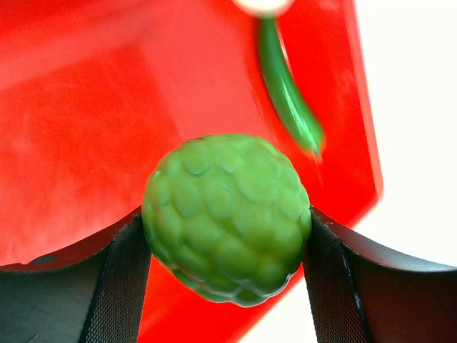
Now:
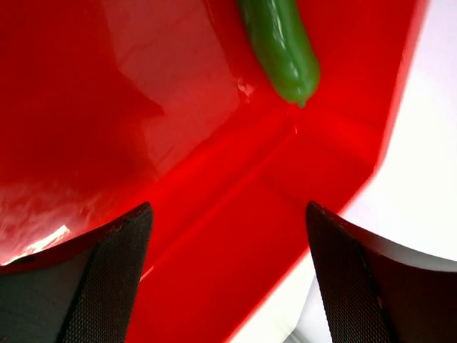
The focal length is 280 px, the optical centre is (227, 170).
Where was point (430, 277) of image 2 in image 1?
on the gripper
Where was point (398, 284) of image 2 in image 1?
on the gripper
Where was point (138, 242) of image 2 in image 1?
on the gripper
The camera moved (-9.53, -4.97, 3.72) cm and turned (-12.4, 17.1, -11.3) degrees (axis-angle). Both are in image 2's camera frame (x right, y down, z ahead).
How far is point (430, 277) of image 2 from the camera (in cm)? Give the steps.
Match in image 1: it moves with the camera, so can't triangulate
Estimated depth ~ 5.5 cm
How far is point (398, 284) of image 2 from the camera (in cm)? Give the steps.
Match in image 1: it moves with the camera, so can't triangulate
Estimated depth ~ 6.6 cm
